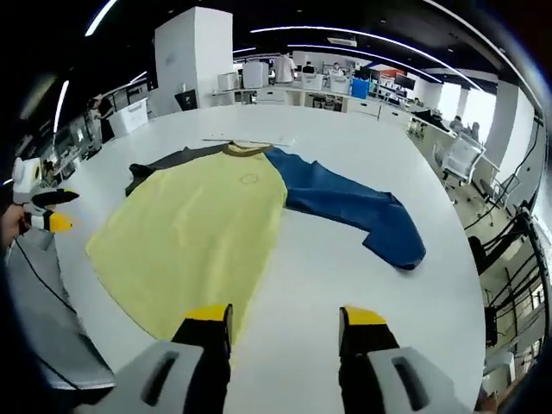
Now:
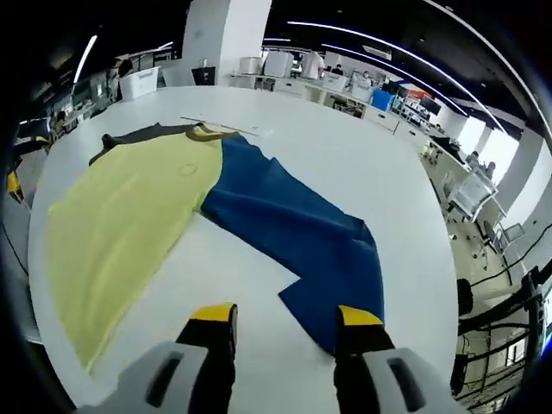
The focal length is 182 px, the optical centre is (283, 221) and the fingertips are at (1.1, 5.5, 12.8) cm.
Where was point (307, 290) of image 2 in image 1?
[377, 238]
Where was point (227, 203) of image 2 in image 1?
[305, 196]
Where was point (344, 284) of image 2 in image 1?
[395, 230]
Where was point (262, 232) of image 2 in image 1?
[335, 210]
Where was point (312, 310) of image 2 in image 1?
[385, 248]
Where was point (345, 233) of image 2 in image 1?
[383, 201]
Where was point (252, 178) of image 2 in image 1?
[307, 177]
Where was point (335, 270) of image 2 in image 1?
[387, 224]
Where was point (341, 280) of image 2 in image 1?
[393, 229]
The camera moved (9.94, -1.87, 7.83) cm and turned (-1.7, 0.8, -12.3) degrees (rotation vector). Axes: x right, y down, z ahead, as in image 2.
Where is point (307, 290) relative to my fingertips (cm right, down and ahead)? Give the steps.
In image 1: (377, 238)
Lens distortion: too large to triangulate
Depth by eye: about 15.6 cm
Right of the camera: about 2.2 cm
Down from the camera: about 6.3 cm
From the fingertips = (right, down, depth) - fingertips = (2.2, 6.3, 15.6) - (1.1, 5.5, 12.8) = (1.1, 0.8, 2.8) cm
Between the fingers? no
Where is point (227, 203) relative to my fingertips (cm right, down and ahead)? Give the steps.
In image 1: (305, 196)
Lens distortion: small
With the camera's turn undone = (305, 196) rotated by (1.7, -0.8, 12.3) degrees = (308, 196)
Disparity in x = 308 - 227 = 81 px
Pixels from centre = 308 - 283 = 25 px
Depth = (focal length * move right - pixels from centre * move ahead) / disparity = (182 * 9.94 - 25 * 7.83) / 81 = (1809.08 - 195.75) / 81 = 1613.33 / 81 = 19.9 cm
Right of the camera: about -6.4 cm
Down from the camera: about -2.0 cm
From the fingertips = (right, down, depth) - fingertips = (-6.4, -2.0, 19.9) - (1.1, 5.5, 12.8) = (-7.5, -7.5, 7.1) cm
Between the fingers? no
